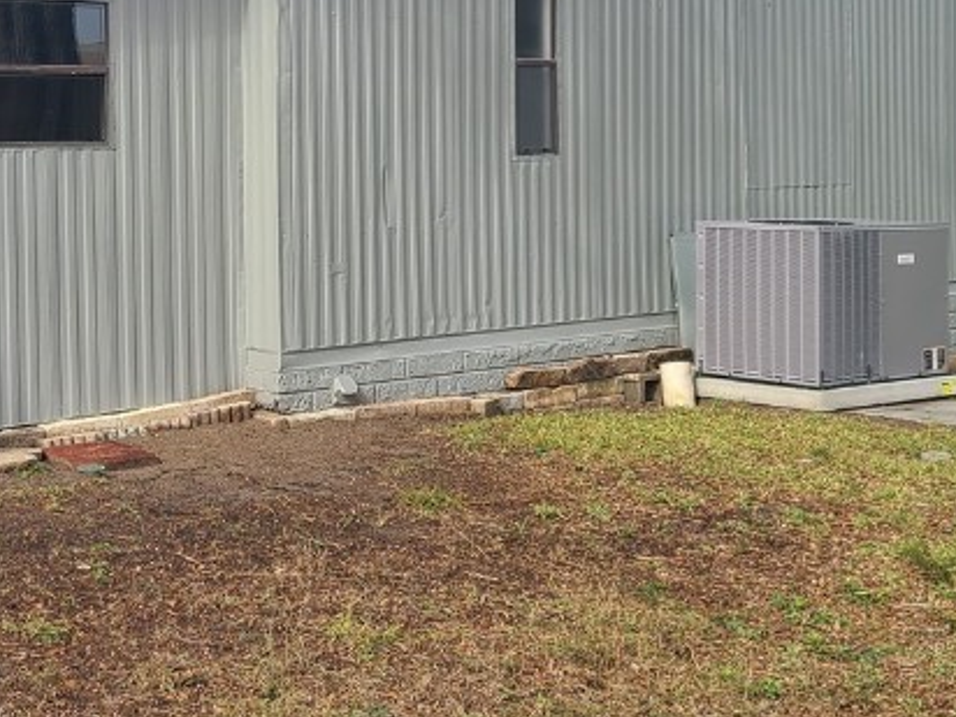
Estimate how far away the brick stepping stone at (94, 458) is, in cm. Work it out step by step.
Edges: (43, 457), (159, 458)
True span ≈ 47.5 cm
Apparent span = √((159 - 43)² + (458 - 457)²) = 116 px
Focal length ≈ 1780 px
Depth = focal length · true span / apparent span = 1780 · 47.5 / 116 = 728.9 cm
